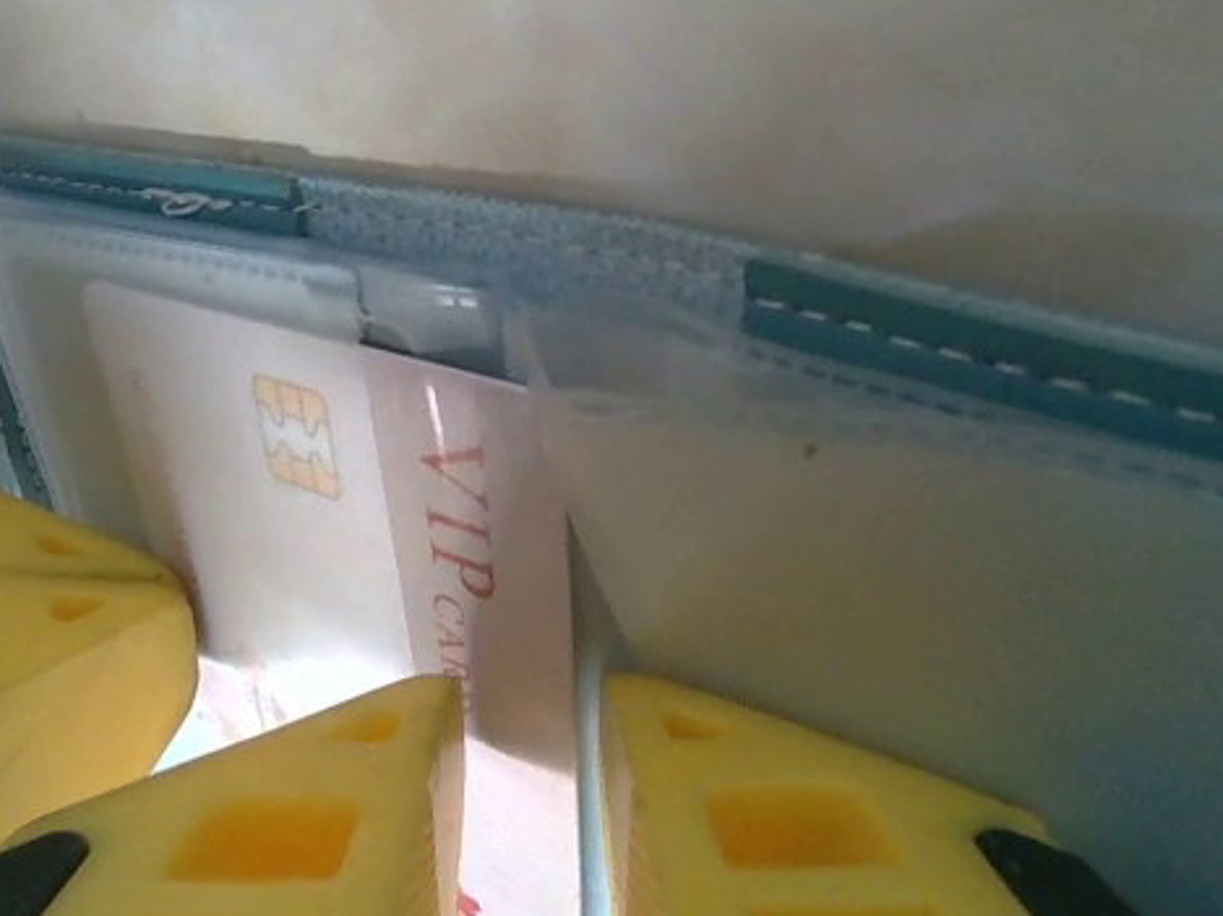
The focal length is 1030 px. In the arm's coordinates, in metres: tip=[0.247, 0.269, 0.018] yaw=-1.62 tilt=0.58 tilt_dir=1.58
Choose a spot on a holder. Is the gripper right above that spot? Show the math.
Holder: at (997, 351)
Where the gripper would land: (538, 717)
Offset right in the picture ~ 0.030 m
Offset up in the picture ~ 0.046 m
Picture right, in the arm's axes = (cos(yaw), sin(yaw)) = (cos(-1.62), sin(-1.62)) = (-0.049, -0.999)
Picture up, in the arm's axes = (-sin(yaw), cos(yaw)) = (0.999, -0.049)
Move = offset right * picture right + offset up * picture up = 0.030 * (-0.049, -0.999) + 0.046 * (0.999, -0.049) = (0.044, -0.032) m
New position = tip + move = (0.247, 0.269) + (0.044, -0.032) = (0.291, 0.237) m
Length of the move = sqrt(0.044**2 + (-0.032)**2) = 0.054 m
Lined up (within 0.02 m)? 0.054 >= 0.02, so no
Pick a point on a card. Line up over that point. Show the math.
Card: at (189, 455)
Where the gripper would land: (538, 717)
Offset right in the picture ~ -0.042 m
Offset up in the picture ~ 0.015 m
Picture right, in the arm's axes = (cos(yaw), sin(yaw)) = (cos(-1.62), sin(-1.62)) = (-0.049, -0.999)
Picture up, in the arm's axes = (-sin(yaw), cos(yaw)) = (0.999, -0.049)
Move = offset right * picture right + offset up * picture up = -0.042 * (-0.049, -0.999) + 0.015 * (0.999, -0.049) = (0.017, 0.041) m
New position = tip + move = (0.247, 0.269) + (0.017, 0.041) = (0.264, 0.310) m
Length of the move = sqrt(0.017**2 + 0.041**2) = 0.044 m
Lined up before the move (within 0.02 m)? 0.044 >= 0.02, so no
